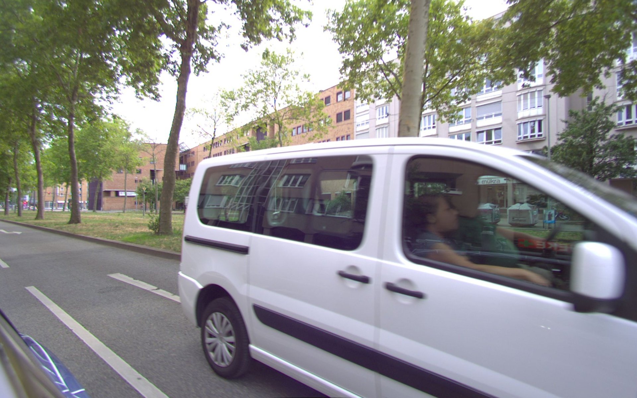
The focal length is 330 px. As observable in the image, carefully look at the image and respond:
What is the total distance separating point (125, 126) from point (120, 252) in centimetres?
4499

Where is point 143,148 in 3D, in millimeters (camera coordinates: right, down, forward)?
(-22571, -6413, 43894)

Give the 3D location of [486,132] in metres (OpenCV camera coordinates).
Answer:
(0.85, -0.31, 1.62)

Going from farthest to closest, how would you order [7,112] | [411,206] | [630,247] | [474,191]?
[7,112] → [474,191] → [411,206] → [630,247]

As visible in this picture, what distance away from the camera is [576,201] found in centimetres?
142

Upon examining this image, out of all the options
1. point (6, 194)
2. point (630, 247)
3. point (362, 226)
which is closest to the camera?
point (630, 247)

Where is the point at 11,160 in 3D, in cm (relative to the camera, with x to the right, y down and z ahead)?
(-3757, -452, 4112)

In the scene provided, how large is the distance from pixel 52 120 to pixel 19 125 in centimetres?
264

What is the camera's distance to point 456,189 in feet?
10.0

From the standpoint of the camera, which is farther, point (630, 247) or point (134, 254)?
point (134, 254)

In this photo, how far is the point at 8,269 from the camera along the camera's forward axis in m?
7.77

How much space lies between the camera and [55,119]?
104ft

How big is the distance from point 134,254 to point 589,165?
1087 cm

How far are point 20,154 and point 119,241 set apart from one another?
3326 centimetres

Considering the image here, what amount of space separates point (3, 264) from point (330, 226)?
9198 millimetres

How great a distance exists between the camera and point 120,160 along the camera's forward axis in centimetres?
4983

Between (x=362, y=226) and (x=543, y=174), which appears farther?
(x=362, y=226)

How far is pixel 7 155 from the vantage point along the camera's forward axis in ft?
117

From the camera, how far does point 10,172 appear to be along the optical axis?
114ft

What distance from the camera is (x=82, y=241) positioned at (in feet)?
45.1

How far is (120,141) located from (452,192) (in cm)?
5290

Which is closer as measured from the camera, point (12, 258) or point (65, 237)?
point (12, 258)

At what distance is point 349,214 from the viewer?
2.08 metres
